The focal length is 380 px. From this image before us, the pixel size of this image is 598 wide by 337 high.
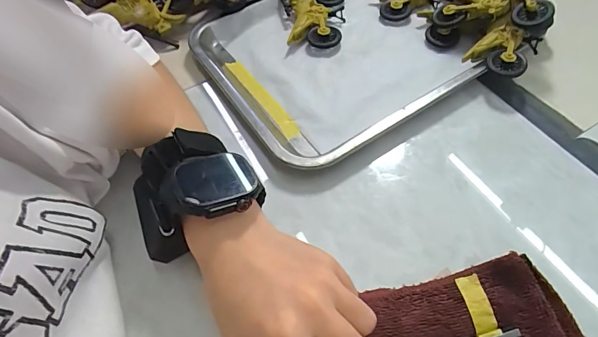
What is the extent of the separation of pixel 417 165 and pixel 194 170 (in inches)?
7.67

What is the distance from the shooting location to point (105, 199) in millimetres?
353

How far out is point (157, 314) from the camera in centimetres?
28.9

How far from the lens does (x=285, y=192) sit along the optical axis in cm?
33.5

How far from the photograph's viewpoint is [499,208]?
11.59 inches

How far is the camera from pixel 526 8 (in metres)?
0.354

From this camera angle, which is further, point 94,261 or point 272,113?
point 272,113

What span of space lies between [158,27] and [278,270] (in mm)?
349

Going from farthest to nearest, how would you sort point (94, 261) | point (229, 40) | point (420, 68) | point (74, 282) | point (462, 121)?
point (229, 40), point (420, 68), point (462, 121), point (94, 261), point (74, 282)

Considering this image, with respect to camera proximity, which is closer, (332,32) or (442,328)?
(442,328)

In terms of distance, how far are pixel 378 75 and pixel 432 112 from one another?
7.4 cm

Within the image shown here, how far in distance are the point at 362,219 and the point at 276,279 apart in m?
0.113

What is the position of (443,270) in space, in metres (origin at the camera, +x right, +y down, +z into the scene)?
(0.109, 0.076, 0.269)

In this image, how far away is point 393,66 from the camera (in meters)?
0.400

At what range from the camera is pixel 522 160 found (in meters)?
0.307

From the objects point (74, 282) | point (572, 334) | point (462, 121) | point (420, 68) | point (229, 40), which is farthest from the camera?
point (229, 40)

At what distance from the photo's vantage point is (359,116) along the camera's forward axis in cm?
36.3

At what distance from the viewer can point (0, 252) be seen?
205mm

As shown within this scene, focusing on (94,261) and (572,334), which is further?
(94,261)

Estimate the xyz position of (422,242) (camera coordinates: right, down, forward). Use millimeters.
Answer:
(99, 58, 289)

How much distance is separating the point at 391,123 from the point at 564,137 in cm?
16.7

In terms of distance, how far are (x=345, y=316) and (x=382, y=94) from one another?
0.773 feet

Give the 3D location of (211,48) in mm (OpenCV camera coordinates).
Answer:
(-95, -135, 439)
